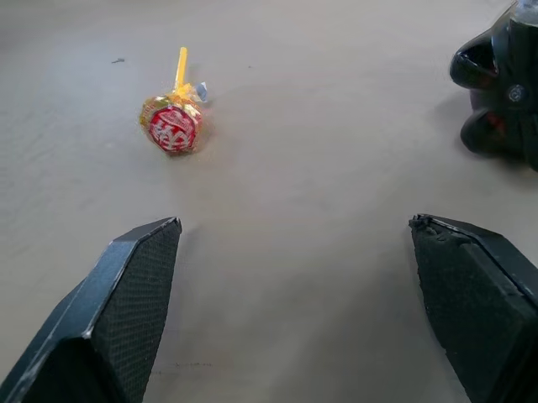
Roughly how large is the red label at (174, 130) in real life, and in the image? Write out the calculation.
Actual size: about 2.0 cm
Opposite edges: (156, 112), (191, 147)
Size in the image = sqrt((191 - 156)^2 + (147 - 112)^2) = 49 px
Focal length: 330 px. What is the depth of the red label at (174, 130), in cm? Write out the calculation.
Distance = focal length * actual size / size in the image = 330 * 2.0 / 49 = 13.5 cm
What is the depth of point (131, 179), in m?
0.141
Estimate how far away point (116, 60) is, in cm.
20.1
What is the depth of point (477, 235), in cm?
7.3
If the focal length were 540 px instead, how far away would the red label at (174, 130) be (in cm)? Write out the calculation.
Distance = focal length * actual size / size in the image = 540 * 2.0 / 49 = 22.0 cm
